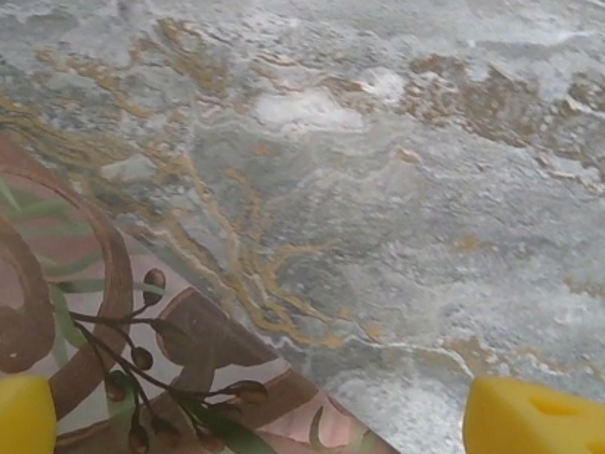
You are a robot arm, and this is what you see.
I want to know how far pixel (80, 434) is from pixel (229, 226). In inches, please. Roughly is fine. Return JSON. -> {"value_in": 3}
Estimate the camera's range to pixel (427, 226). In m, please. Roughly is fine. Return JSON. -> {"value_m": 0.21}
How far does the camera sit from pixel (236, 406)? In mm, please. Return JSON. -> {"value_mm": 191}
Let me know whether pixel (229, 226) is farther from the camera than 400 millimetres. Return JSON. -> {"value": false}
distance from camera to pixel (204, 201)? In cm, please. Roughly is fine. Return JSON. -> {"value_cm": 19}
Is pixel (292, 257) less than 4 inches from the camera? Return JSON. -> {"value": false}
